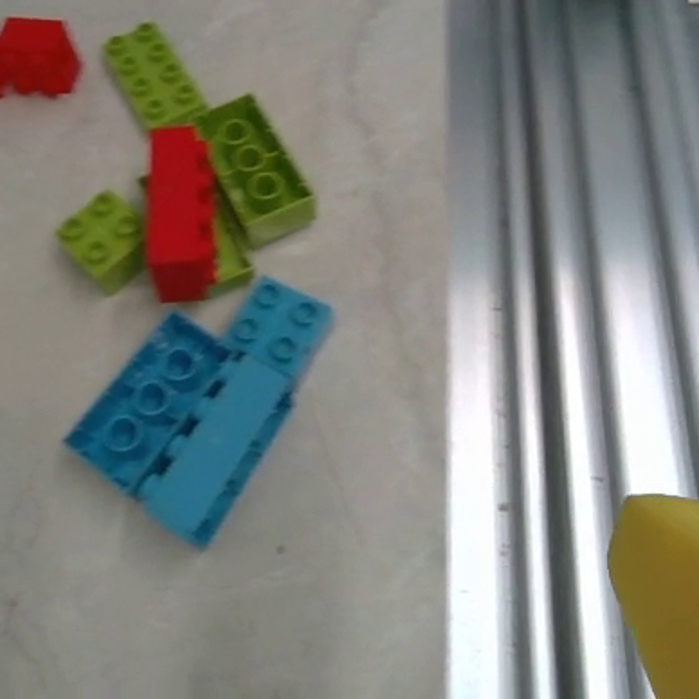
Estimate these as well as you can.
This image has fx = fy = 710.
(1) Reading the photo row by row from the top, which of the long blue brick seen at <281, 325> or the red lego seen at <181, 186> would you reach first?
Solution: The red lego.
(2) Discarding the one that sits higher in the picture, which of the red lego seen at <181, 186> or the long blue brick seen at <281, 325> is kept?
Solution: The long blue brick.
